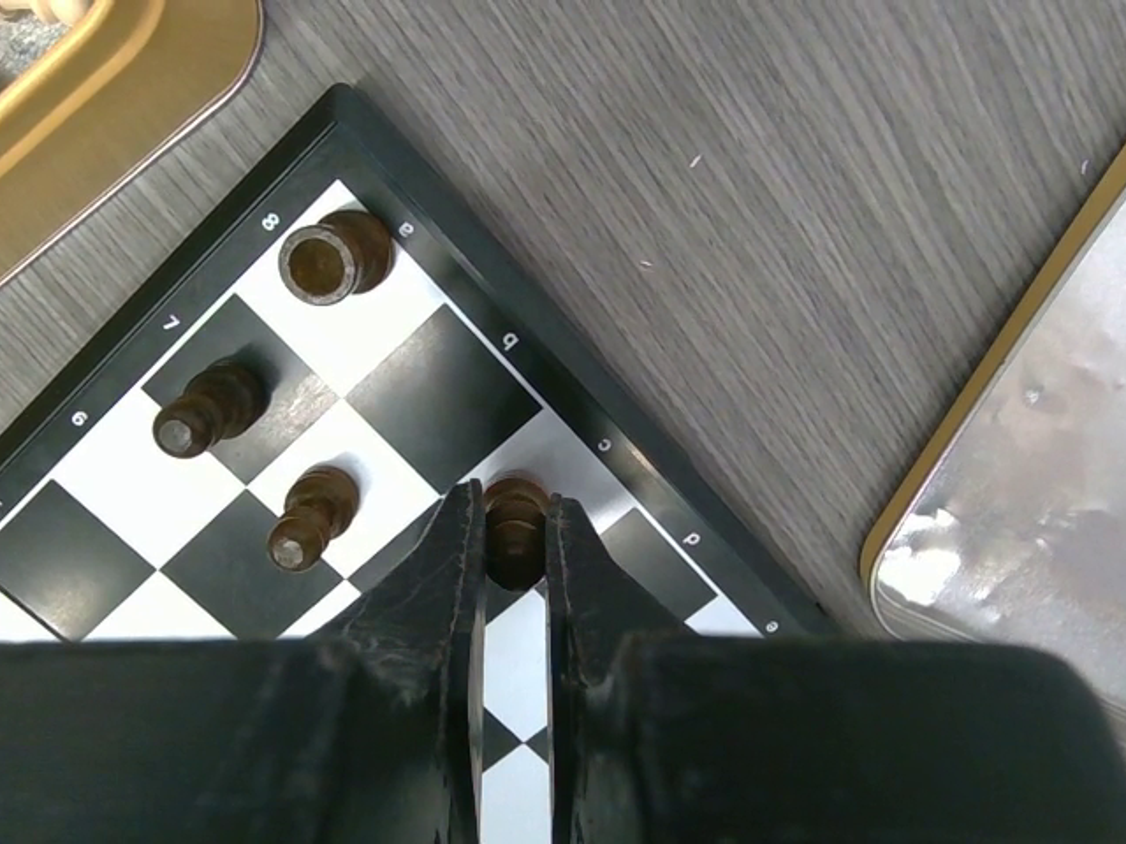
A puck slides from the dark pawn horizontally toward the left border of the image. Will it go over the image's central vertical line?
No.
After a left-right flip of the picture, where would the dark pawn sit relative to the silver lid: right or left?
Right.
Which vertical edge of the frame is the closest one to the silver lid, right or left?
Right.
